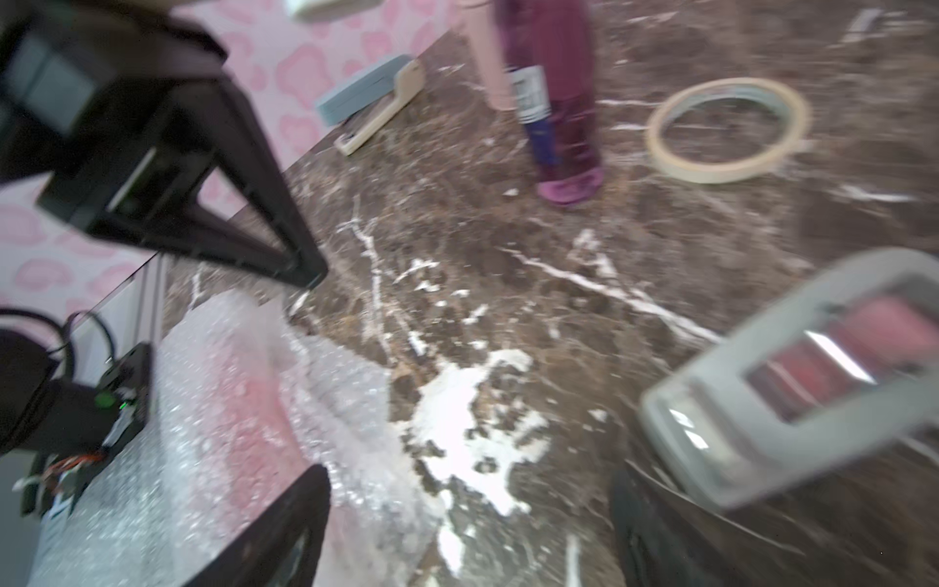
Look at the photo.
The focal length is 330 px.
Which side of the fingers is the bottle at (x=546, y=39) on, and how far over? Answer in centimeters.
Right 4.0 cm.
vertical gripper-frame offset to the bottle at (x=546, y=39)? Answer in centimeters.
Up 12.3 cm.
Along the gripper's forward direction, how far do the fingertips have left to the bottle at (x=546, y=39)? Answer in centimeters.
About 14.7 cm.
